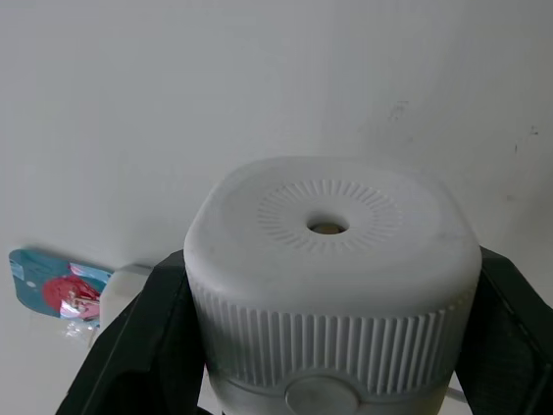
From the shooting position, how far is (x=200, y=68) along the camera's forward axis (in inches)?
6.77

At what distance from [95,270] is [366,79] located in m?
0.217

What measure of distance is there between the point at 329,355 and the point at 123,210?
0.651ft

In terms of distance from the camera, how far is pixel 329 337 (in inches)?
2.44

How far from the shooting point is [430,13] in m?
0.146

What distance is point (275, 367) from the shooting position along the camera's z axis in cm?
6.7

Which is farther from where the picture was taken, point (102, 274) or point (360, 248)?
point (102, 274)

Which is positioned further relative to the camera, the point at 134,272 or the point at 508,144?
the point at 134,272

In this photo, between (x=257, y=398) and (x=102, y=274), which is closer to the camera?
(x=257, y=398)

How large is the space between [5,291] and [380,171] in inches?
12.80

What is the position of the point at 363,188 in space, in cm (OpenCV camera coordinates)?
(2.0, -0.4, 8.6)

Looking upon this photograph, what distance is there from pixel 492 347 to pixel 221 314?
0.160 feet

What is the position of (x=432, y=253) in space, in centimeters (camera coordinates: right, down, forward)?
(2.7, 0.8, 6.6)

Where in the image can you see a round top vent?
(325, 227)

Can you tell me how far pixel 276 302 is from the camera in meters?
0.061

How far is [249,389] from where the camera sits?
72mm

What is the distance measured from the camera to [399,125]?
0.580 feet

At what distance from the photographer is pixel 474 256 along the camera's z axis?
0.067 meters
